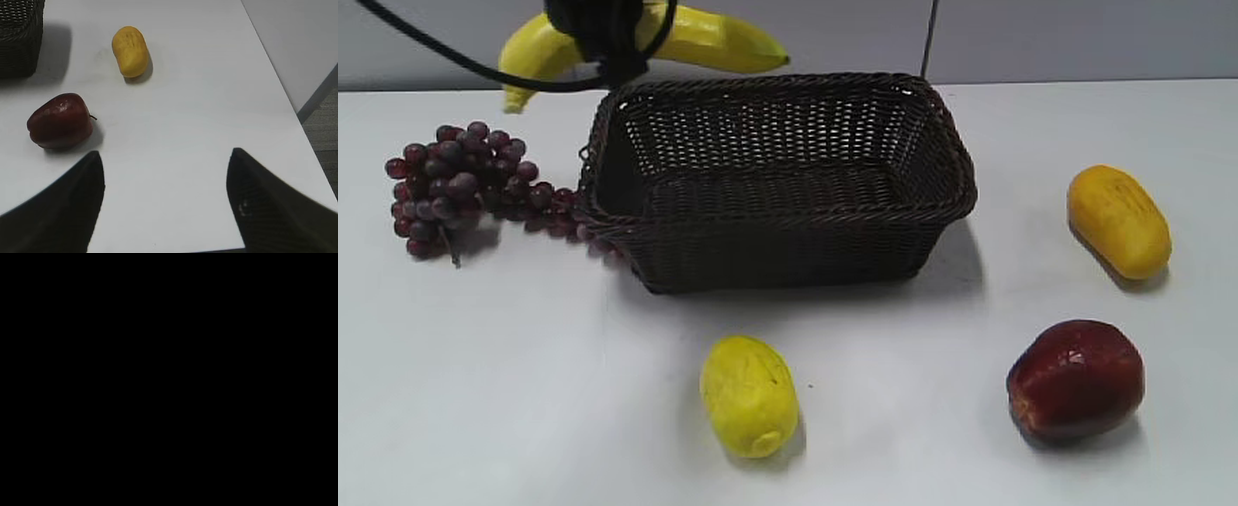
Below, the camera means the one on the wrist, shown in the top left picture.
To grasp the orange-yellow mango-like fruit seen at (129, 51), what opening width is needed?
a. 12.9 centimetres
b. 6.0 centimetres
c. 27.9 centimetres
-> b
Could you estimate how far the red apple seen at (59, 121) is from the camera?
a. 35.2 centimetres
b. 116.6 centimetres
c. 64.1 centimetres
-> a
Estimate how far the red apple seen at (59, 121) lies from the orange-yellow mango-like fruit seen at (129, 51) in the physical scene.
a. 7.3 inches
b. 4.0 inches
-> a
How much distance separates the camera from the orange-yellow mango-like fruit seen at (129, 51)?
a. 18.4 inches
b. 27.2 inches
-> a
